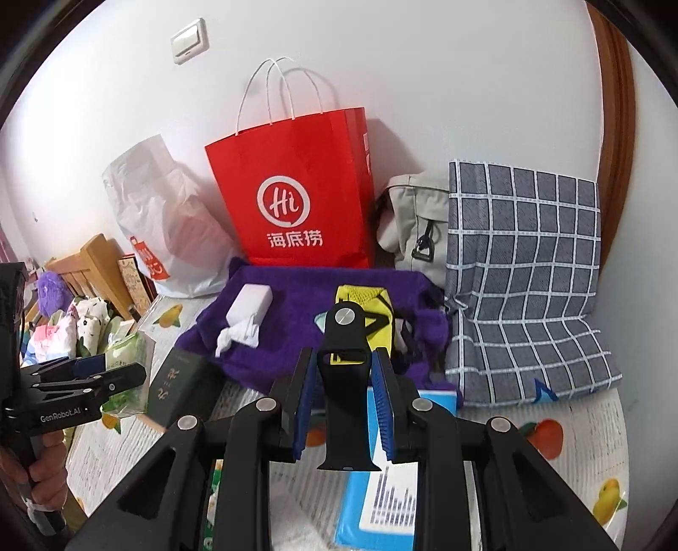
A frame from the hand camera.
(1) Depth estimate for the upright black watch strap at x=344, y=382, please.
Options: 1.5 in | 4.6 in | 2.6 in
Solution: 4.6 in
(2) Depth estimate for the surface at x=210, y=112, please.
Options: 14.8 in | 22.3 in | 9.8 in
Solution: 14.8 in
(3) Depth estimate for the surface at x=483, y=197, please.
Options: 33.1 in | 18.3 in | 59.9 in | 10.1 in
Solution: 10.1 in
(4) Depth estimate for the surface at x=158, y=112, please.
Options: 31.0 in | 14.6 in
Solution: 14.6 in
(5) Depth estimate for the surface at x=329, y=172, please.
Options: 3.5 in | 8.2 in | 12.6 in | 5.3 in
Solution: 12.6 in
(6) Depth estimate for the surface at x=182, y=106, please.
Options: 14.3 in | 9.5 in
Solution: 14.3 in
